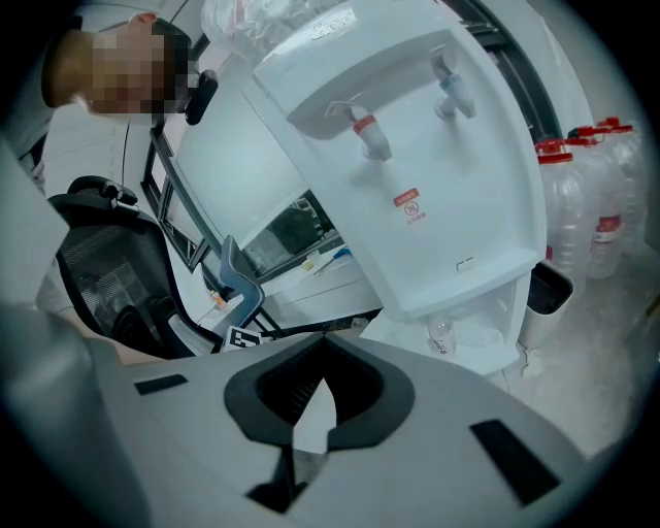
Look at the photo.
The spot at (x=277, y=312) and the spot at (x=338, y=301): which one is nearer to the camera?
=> the spot at (x=338, y=301)
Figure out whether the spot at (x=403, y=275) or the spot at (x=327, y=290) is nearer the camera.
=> the spot at (x=403, y=275)
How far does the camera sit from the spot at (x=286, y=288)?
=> 83.4cm
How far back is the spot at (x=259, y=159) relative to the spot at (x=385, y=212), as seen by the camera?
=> 66.6cm
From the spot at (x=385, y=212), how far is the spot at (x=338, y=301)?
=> 62.1cm
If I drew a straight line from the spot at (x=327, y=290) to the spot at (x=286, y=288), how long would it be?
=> 24.7cm
